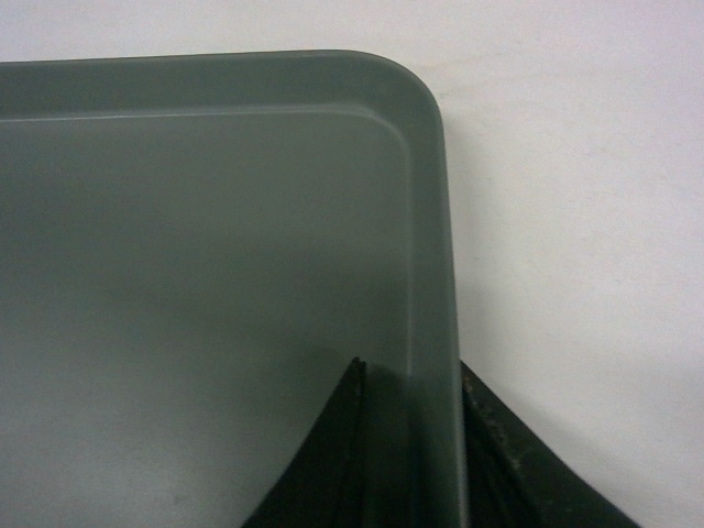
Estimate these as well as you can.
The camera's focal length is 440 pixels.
1. In 3D, how far are the fingertips from the tray seen at x=226, y=222?
6.2 cm
